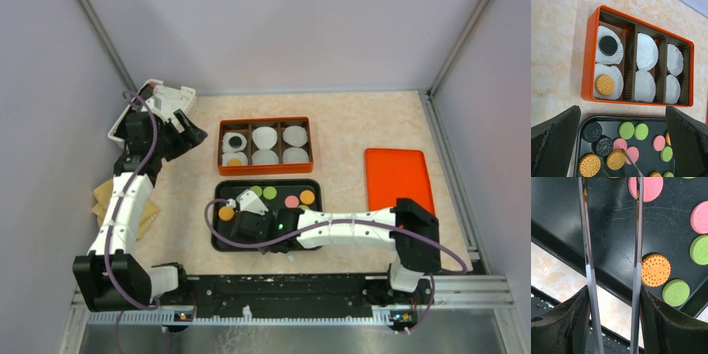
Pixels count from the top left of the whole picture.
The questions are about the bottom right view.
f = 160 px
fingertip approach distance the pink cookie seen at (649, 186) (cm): 12.6
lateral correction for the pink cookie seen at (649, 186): right
